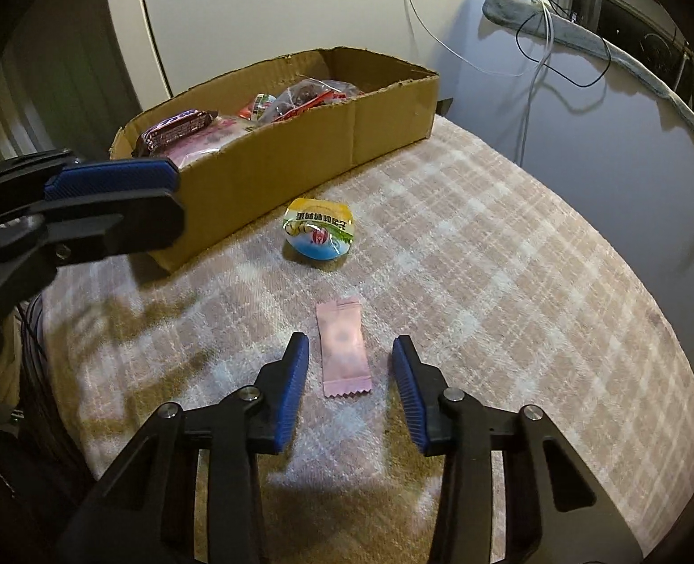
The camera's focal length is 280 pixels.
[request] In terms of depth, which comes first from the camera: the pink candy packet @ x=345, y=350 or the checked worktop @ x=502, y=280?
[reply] The pink candy packet
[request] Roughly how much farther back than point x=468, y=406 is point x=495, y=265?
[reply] ~8.2 centimetres
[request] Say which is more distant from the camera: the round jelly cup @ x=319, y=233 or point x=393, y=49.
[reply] Point x=393, y=49
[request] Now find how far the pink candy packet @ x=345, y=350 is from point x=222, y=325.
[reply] ~6.7 centimetres
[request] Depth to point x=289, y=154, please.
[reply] ~14.7 centimetres
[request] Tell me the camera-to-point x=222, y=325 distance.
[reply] ~13.6 centimetres
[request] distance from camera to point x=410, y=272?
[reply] ~15.3 centimetres
